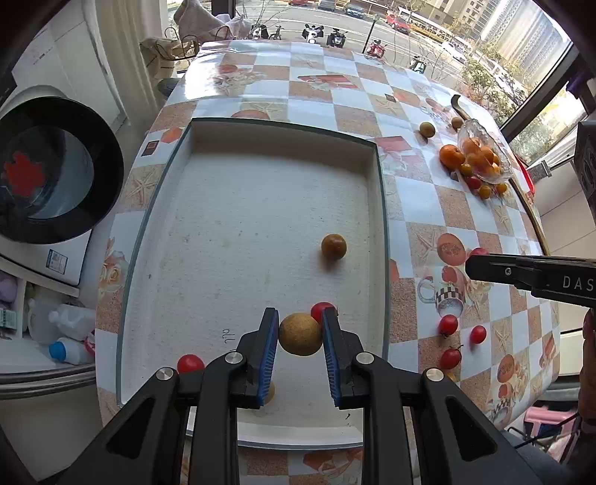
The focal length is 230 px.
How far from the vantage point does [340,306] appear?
195mm

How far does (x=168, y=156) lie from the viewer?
0.223 m

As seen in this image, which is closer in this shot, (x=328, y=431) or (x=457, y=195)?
(x=328, y=431)

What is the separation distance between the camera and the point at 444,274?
22.5 cm

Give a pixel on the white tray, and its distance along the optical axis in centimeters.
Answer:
(209,231), 19.9 centimeters

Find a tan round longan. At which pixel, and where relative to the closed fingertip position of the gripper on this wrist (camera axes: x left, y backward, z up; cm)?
(300,334), offset (0.0, 1.7, -0.6)

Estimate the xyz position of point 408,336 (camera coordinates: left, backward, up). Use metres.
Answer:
(-0.106, -0.198, -0.080)

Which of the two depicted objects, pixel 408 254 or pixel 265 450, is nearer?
pixel 265 450

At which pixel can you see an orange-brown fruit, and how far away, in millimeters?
[334, 247], 191 millimeters

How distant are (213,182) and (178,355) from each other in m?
0.169

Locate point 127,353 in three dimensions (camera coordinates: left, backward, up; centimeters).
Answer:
(14.3, -13.8, -8.2)

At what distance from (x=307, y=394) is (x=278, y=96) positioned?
367mm

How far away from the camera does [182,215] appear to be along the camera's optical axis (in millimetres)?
201

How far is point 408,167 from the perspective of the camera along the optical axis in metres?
0.266

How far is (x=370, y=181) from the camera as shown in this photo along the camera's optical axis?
0.763ft

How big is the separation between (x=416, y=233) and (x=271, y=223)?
159 millimetres

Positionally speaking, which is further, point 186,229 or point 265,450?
point 186,229

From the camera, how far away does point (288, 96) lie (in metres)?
0.279

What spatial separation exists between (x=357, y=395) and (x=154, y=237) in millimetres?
203

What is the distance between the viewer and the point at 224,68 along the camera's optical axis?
0.294 m
